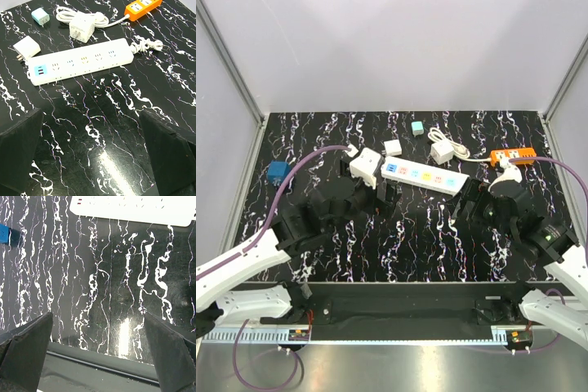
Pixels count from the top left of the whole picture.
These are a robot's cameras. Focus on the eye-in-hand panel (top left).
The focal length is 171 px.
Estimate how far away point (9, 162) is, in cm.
9.1
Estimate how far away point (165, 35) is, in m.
0.580
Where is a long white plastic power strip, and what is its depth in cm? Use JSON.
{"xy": [82, 60], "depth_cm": 48.5}
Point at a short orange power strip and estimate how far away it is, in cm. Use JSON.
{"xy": [144, 4], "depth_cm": 59.2}
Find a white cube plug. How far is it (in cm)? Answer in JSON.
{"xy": [81, 26], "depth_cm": 50.1}
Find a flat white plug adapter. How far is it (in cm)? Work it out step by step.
Location: (27, 46)
Edges: (20, 40), (32, 57)
Apparent size = √((32 − 20)² + (57 − 40)²) = 21 px
Real size ≈ 6.0 cm
Depth = focal length × real size ÷ apparent size = 171 × 6.0 ÷ 21 = 48.9 cm
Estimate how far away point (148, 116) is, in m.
0.132
